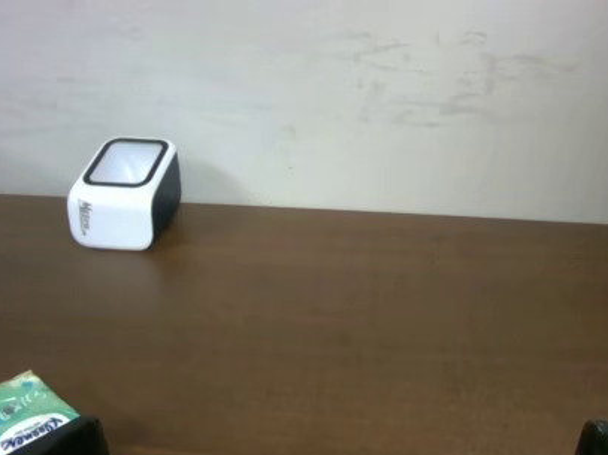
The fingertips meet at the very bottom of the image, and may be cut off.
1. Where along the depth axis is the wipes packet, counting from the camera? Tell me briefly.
27.0 centimeters from the camera.
